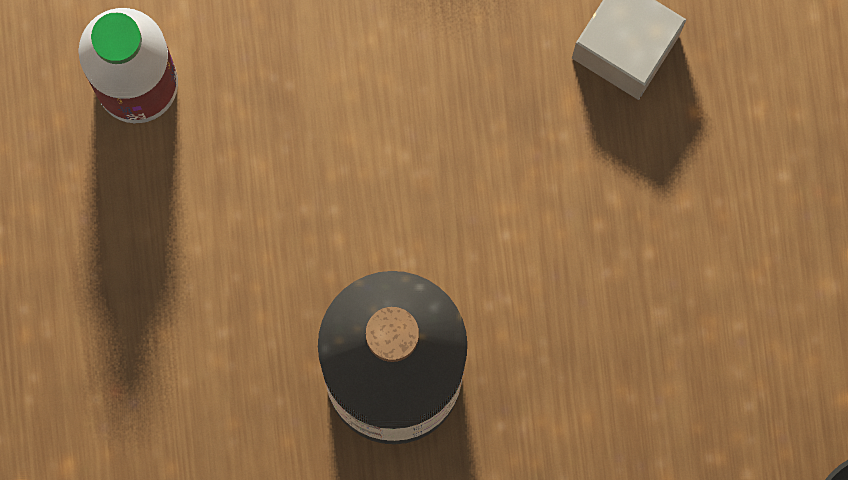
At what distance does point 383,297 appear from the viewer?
210.5 cm

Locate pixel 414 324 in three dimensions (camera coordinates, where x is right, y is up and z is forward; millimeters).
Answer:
(-5, -48, 2060)

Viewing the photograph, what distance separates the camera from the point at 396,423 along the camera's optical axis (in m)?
2.16

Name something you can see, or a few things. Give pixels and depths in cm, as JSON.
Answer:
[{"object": "bottle", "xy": [392, 356], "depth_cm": 205.8}]

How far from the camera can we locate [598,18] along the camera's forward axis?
91.89 inches

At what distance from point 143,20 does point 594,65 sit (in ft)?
1.00

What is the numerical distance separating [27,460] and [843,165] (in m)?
0.57

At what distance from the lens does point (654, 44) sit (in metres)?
2.33

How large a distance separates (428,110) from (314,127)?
0.08 m

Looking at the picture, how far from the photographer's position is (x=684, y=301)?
237.5cm

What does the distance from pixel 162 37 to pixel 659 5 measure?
12.67 inches

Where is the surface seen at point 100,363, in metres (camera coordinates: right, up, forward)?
(-0.210, -0.080, 2.368)

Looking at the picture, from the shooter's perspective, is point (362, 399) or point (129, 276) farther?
point (129, 276)

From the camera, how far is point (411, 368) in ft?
6.86

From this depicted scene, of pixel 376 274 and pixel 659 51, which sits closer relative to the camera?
pixel 376 274

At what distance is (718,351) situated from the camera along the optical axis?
2.37 metres

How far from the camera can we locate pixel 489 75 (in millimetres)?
2392

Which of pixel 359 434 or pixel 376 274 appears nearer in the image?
pixel 376 274
